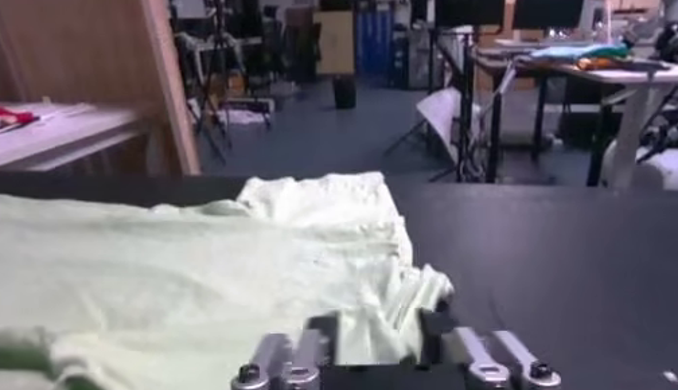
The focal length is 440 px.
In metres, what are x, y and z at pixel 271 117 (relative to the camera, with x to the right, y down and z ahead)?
(-0.718, -0.819, 4.803)

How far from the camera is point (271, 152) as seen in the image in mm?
3585

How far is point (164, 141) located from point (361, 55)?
642.4cm

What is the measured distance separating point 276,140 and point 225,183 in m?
3.435

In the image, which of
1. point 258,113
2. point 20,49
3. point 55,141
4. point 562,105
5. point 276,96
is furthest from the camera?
point 276,96

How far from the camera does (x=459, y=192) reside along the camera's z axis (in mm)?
486

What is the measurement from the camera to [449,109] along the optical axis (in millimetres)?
3155

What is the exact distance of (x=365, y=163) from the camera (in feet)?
10.562

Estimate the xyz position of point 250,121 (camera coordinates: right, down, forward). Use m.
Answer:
(-0.898, -0.747, 4.629)

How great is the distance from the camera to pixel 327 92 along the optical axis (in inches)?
242.73

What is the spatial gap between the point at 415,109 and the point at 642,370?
4.743 m

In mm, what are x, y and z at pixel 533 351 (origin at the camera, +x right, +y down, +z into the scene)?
(116, 93, 254)

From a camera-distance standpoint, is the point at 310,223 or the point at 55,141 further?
the point at 55,141

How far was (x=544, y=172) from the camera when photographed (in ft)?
9.185

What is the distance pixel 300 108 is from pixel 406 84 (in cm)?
170.1

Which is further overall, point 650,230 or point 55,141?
point 55,141

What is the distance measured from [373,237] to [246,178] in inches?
9.60

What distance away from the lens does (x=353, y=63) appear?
7294 mm

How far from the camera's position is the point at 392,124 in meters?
4.287

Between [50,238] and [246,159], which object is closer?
[50,238]

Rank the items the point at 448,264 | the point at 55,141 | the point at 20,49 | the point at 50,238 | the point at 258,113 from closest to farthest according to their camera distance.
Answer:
the point at 448,264, the point at 50,238, the point at 55,141, the point at 20,49, the point at 258,113

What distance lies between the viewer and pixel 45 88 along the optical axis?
1.435m

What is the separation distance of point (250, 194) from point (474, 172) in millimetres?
1916
